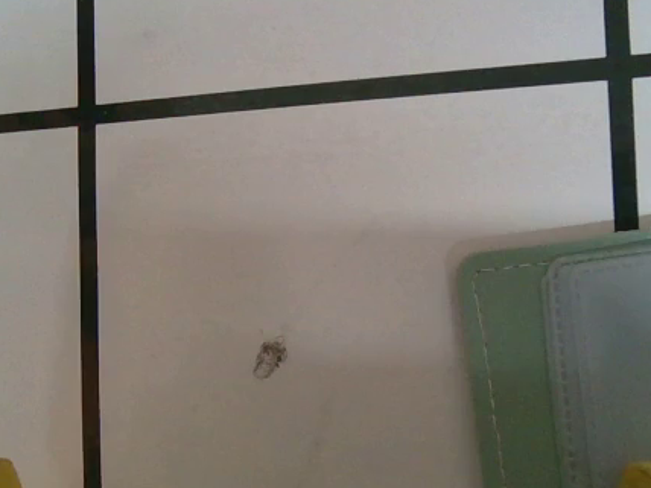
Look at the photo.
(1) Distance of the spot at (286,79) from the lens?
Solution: 4.5 inches
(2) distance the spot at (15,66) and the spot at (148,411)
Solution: 3.0 inches
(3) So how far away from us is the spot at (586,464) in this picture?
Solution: 3.9 inches
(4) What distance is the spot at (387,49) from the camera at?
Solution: 4.4 inches
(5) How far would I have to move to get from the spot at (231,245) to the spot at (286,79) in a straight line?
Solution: 1.3 inches
